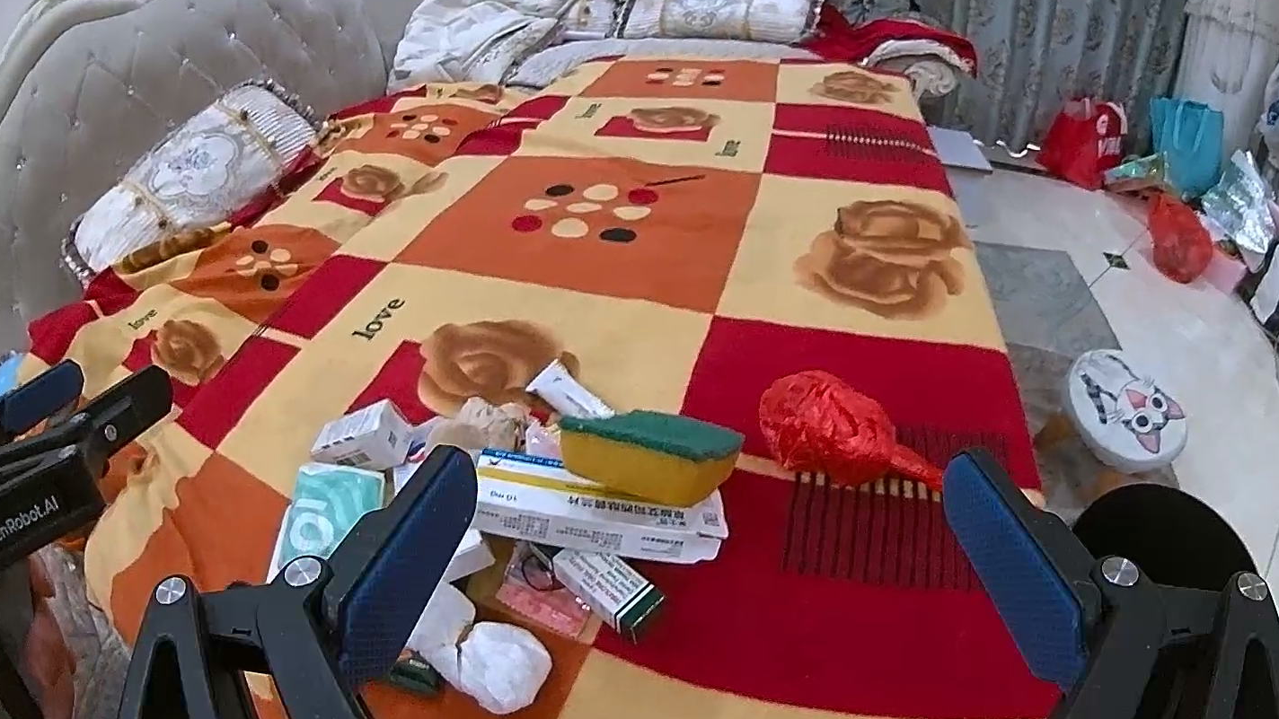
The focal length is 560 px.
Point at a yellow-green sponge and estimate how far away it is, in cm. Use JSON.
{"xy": [648, 451], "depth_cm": 22.1}
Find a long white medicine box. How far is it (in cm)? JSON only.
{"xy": [599, 510], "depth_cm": 24.6}
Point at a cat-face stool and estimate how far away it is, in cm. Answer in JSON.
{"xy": [1124, 407], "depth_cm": 71.5}
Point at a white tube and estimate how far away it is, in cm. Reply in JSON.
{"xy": [568, 389], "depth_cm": 34.8}
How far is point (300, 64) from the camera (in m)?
1.085
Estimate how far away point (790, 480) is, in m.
0.305
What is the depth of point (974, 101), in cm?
195.1
